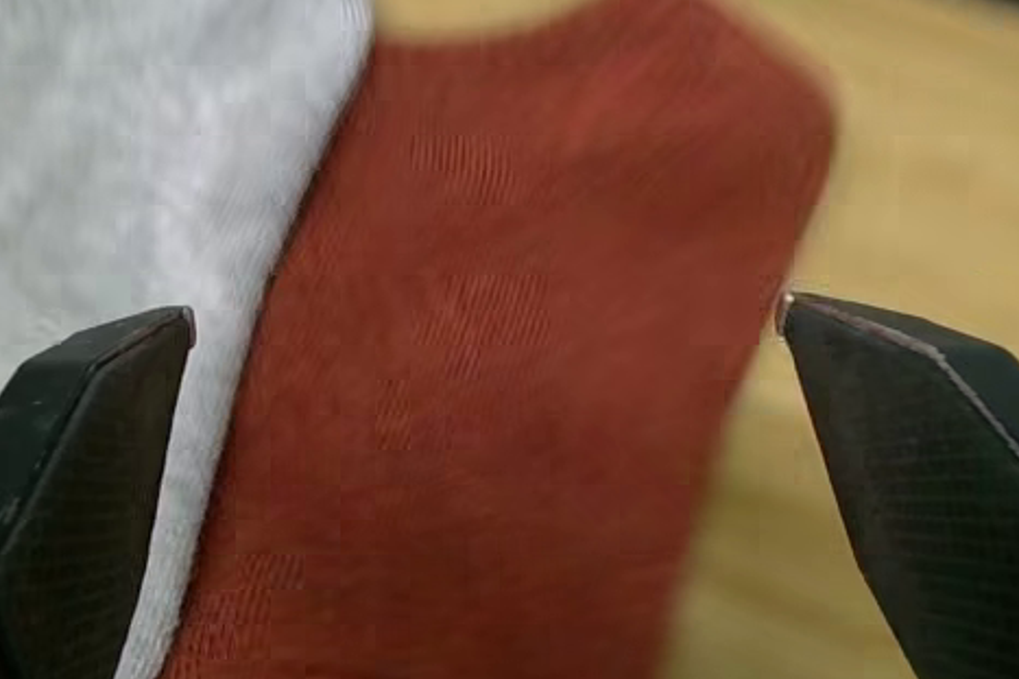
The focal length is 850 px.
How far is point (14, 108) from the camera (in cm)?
17.0
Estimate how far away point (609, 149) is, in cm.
17.2
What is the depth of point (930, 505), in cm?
7.5
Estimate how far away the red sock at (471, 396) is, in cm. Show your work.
Real size ≈ 8.4 cm
Endpoints: (261, 324), (705, 476)
Size in the image = √((705 - 261)² + (476 - 324)²) = 469 px
Depth = focal length × real size / size in the image = 850 × 8.4 / 469 = 15.2 cm
